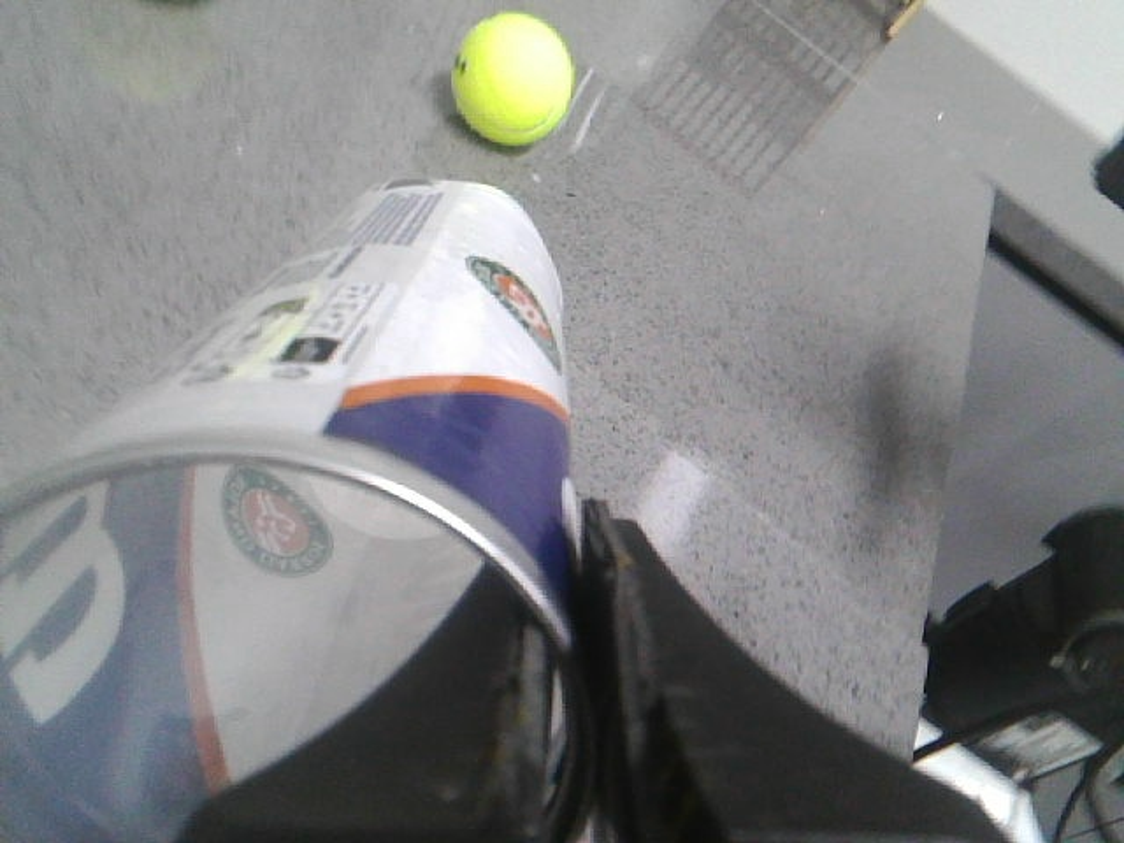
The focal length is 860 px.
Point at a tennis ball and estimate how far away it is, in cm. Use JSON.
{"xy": [513, 71], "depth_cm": 45.4}
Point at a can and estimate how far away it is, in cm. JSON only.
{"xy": [243, 557], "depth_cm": 14.1}
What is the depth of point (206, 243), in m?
0.353
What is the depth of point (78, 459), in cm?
9.0
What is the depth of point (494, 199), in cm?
19.9
